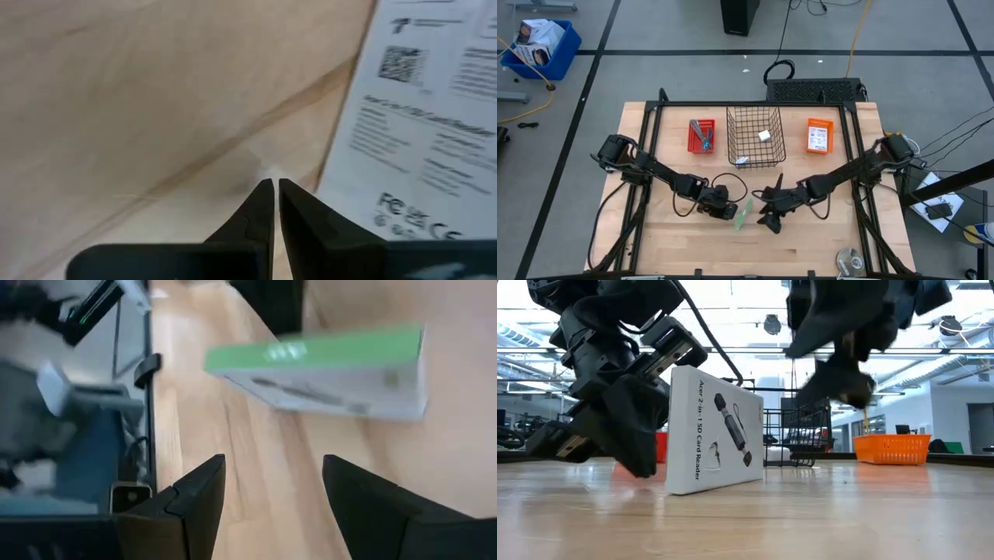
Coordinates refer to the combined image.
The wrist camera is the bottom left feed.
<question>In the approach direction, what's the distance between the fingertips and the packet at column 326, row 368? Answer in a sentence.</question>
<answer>In the gripper's forward direction, the gap from the tips to the packet at column 326, row 368 measures 1.8 centimeters.</answer>
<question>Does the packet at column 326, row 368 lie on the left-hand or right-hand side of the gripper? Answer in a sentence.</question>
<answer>Relative to the gripper, the packet at column 326, row 368 is on the right.</answer>
